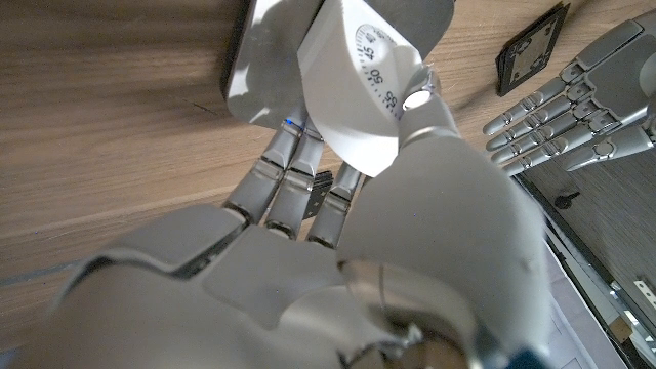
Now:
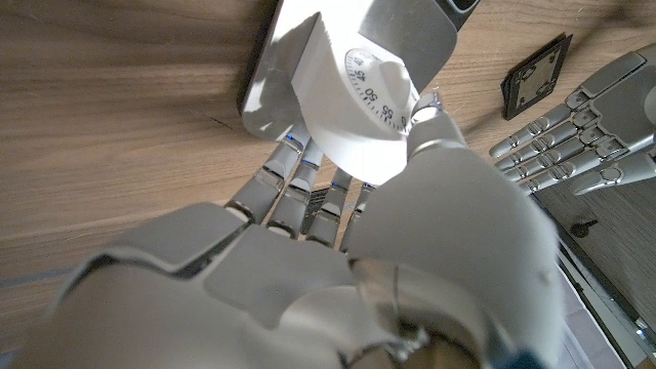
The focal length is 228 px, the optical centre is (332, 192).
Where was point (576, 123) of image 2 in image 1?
[570, 97]
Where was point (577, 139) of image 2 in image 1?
[570, 114]
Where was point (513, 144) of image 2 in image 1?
[506, 120]
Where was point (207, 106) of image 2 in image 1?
[188, 90]
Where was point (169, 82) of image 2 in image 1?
[143, 65]
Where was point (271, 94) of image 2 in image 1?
[259, 75]
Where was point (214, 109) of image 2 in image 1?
[196, 93]
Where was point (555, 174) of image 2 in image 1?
[547, 151]
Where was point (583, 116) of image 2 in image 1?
[577, 89]
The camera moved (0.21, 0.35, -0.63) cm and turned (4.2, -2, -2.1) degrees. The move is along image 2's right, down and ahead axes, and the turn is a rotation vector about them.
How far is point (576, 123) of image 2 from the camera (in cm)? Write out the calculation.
Match in image 1: (570, 97)
Lens distortion: small, but non-square pixels can throw off triangulation
Estimated depth ~ 28.5 cm
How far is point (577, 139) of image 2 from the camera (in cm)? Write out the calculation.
Match in image 1: (570, 114)
Lens distortion: small
With the camera's turn undone = (570, 114) rotated by (-4.2, 2, 2.1) degrees = (584, 139)
Disparity in x = 584 - 577 = 7 px, too small to triangulate
Estimated depth ~ 28.5 cm
